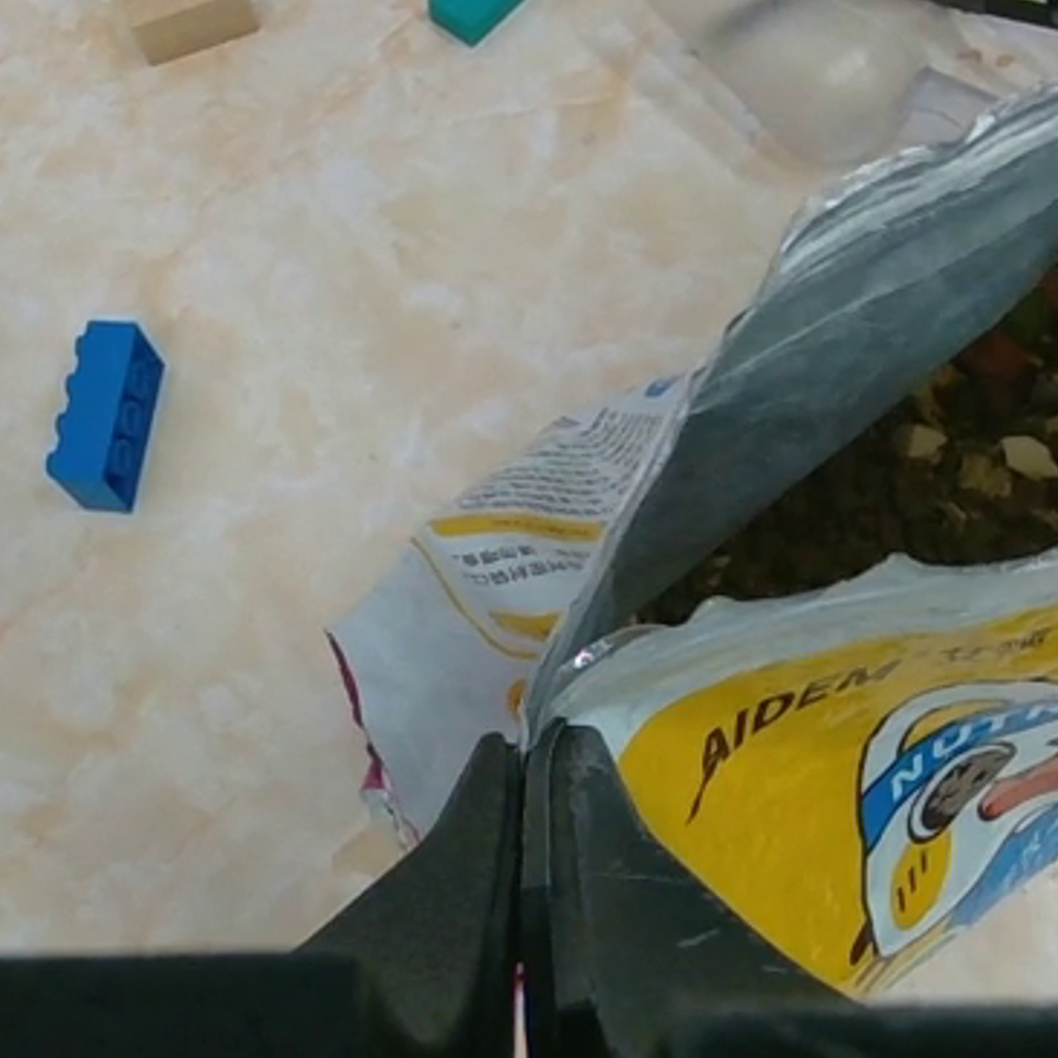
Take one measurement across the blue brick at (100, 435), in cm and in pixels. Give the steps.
Physical span ≈ 7.0 cm
Opposite edges: (85, 507), (125, 321)
Span in pixels = sqrt((125 - 85)^2 + (507 - 321)^2) = 190 px
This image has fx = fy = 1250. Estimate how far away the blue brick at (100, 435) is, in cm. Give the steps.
Distance = focal length * physical span / span in pixels = 1250 * 7.0 / 190 = 46.1 cm
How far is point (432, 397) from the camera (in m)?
0.48
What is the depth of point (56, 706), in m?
0.45
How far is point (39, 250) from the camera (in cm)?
51.1
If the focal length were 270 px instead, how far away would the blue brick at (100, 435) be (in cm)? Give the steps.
Distance = focal length * physical span / span in pixels = 270 * 7.0 / 190 = 9.9 cm
